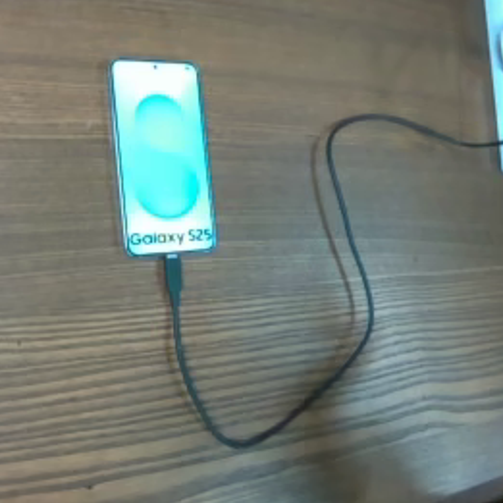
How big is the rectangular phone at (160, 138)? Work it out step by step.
Real span ~ 14.4 cm
Opposite edges: (153, 61), (171, 252)
Span in pixels = sqrt((171 - 153)**2 + (252 - 61)**2) = 192 px
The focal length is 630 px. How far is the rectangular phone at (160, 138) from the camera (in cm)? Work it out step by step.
Distance = focal length * real span / span in pixels = 630 * 14.4 / 192 = 47.2 cm
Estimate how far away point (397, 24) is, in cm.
59.6
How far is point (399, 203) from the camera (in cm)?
57.6
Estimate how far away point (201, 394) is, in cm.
47.1
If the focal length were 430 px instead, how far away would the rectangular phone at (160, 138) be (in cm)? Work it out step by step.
Distance = focal length * real span / span in pixels = 430 * 14.4 / 192 = 32.2 cm
